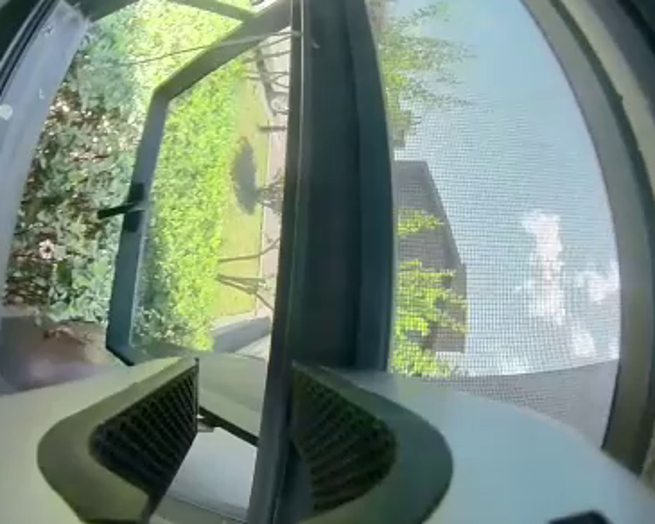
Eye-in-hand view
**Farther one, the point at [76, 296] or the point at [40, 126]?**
the point at [76, 296]

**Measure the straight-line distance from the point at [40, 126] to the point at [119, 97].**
around 12.7 inches

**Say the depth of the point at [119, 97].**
around 19.2 inches

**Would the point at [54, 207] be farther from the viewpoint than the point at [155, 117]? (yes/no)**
no

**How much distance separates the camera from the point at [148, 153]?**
around 19.6 inches

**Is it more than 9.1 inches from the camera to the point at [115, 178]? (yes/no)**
yes

